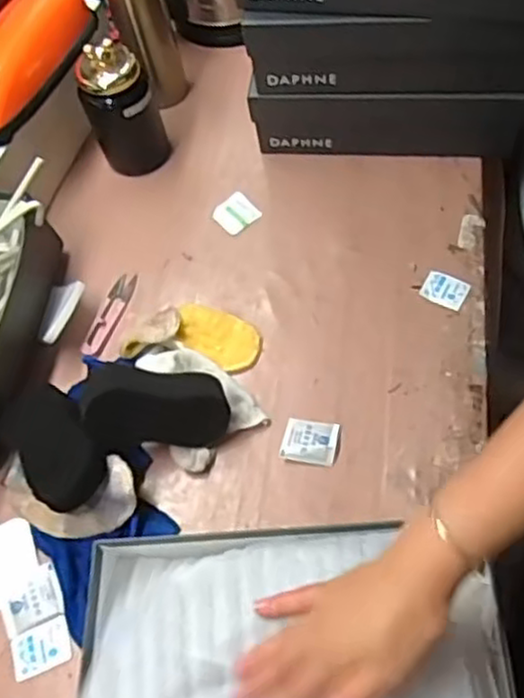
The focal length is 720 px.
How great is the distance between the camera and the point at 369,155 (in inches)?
32.09

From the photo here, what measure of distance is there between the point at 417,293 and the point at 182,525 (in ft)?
1.057

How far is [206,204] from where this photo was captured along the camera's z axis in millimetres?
831

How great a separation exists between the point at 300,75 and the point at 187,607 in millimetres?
510

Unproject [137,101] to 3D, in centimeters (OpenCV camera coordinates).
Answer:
(-13.2, -26.4, 75.4)

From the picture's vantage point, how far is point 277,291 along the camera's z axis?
759mm

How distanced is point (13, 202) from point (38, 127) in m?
0.145

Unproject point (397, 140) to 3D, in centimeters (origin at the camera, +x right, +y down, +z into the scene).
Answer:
(15.5, -23.8, 79.3)

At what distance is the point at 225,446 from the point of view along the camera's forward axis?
2.241 feet

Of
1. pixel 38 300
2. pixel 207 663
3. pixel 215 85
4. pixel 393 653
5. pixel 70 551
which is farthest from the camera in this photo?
pixel 215 85

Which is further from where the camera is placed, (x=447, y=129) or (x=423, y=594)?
(x=447, y=129)

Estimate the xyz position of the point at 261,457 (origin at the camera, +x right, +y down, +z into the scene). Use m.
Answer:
(0.001, 0.099, 0.682)

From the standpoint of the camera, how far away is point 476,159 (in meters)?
0.797

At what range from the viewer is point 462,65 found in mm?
678

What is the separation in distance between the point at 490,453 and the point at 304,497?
10.15 inches

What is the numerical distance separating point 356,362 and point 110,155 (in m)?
0.387

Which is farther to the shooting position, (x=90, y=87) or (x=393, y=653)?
(x=90, y=87)

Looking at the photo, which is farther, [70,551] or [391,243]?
[391,243]

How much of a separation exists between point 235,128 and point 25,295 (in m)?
0.331

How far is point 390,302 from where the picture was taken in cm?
73.6

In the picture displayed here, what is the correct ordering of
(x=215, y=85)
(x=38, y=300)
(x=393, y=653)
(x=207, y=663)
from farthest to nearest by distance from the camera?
(x=215, y=85)
(x=38, y=300)
(x=207, y=663)
(x=393, y=653)

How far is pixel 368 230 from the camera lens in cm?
77.4

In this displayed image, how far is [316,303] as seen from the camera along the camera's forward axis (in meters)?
0.746
